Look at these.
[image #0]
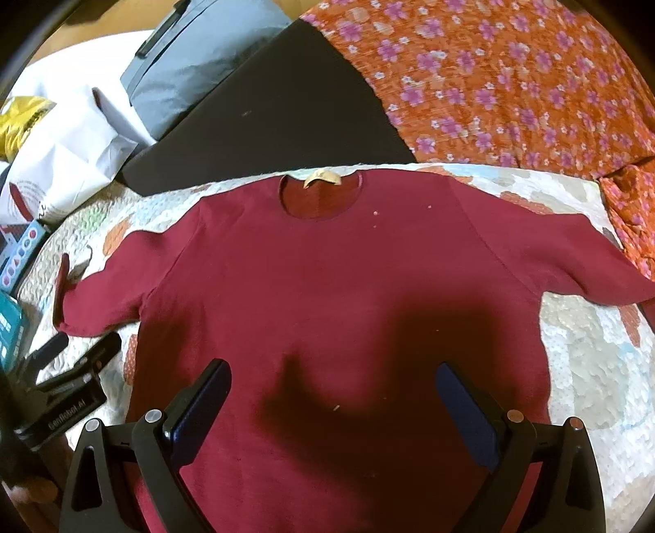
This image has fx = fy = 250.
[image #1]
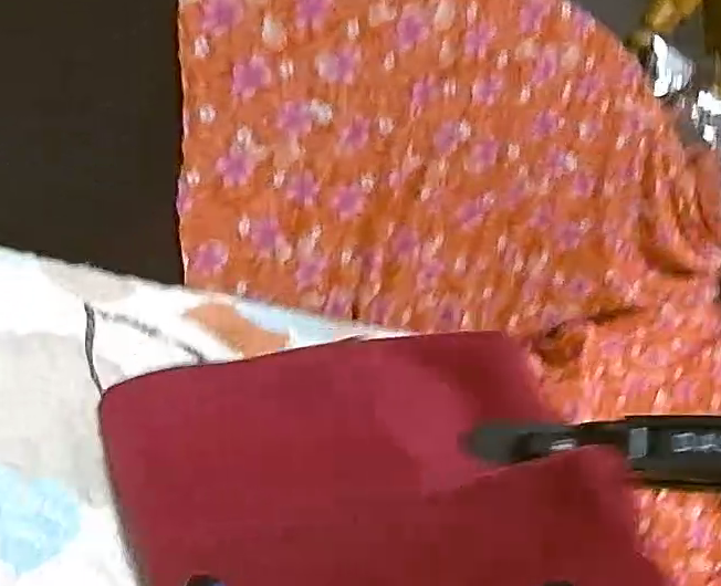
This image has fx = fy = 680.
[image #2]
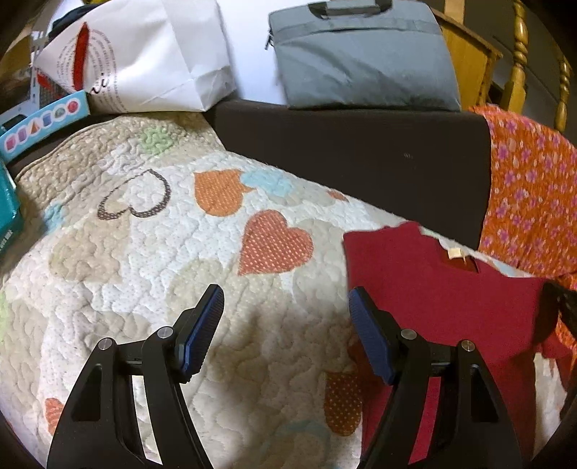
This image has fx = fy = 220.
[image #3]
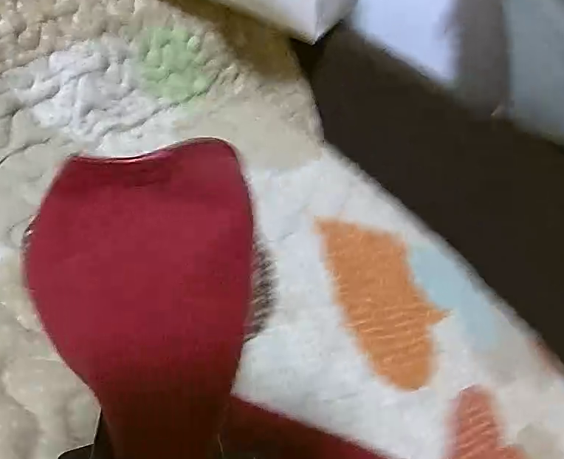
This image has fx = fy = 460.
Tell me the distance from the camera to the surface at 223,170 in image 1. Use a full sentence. The camera depth at the surface at 223,170 in image 1 is 53.2 centimetres.
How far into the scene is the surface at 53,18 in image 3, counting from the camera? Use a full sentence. The camera depth at the surface at 53,18 in image 3 is 22.6 centimetres.
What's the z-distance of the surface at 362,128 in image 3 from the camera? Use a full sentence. The camera is separated from the surface at 362,128 in image 3 by 37.5 centimetres.
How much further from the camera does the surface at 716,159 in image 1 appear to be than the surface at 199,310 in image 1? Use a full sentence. With the surface at 199,310 in image 1 set to zero depth, the surface at 716,159 in image 1 sits at 31.6 centimetres.
